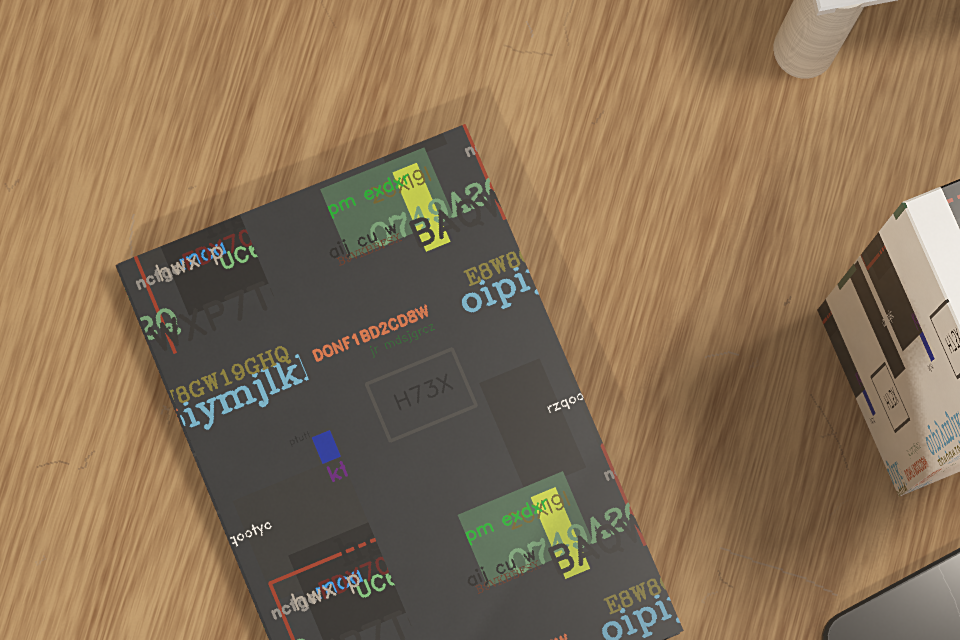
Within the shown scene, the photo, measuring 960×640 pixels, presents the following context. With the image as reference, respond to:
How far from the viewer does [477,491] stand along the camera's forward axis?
49.04 inches

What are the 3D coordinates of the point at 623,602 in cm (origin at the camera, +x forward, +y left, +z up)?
(124.0, -5.4, -10.7)

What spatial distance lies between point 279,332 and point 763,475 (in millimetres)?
194

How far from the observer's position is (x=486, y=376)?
4.112ft

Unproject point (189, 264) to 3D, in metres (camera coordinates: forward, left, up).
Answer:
(1.256, 0.111, 0.021)

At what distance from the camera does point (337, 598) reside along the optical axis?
1236mm

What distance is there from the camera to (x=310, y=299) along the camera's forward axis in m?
1.26

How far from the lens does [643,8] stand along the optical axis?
1.30m

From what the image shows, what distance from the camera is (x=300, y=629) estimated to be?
4.048 feet

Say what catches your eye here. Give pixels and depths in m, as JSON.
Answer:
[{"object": "book", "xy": [394, 415], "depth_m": 1.249}]

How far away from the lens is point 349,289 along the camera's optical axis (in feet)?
4.12

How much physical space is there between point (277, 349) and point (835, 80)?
0.24m

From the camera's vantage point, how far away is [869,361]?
1222mm

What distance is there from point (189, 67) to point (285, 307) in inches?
4.17

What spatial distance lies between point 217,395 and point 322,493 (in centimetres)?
5.5
